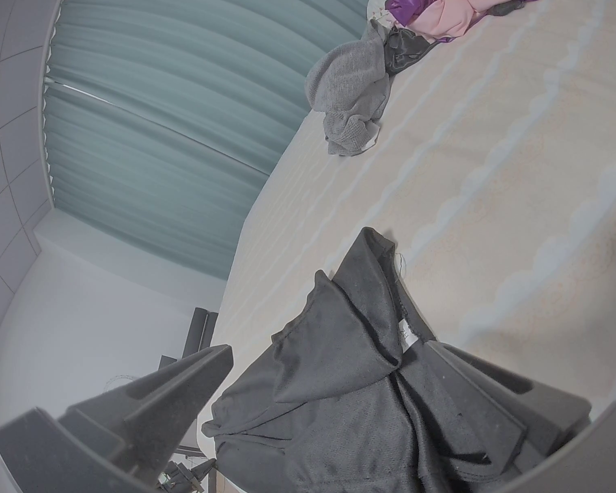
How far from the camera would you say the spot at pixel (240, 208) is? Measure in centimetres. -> 189.2 cm
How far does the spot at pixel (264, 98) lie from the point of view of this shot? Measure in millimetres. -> 1243 mm
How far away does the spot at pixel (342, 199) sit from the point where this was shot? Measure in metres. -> 0.298 m
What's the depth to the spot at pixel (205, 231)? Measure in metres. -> 2.051 m
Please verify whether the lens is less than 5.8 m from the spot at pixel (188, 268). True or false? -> true
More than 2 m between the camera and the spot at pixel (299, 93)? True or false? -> false
